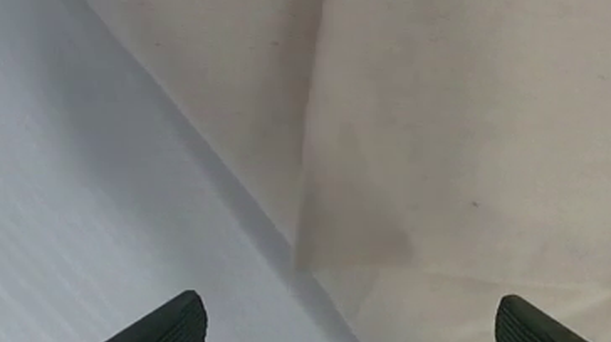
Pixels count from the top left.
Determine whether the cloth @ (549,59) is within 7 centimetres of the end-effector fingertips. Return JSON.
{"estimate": false}
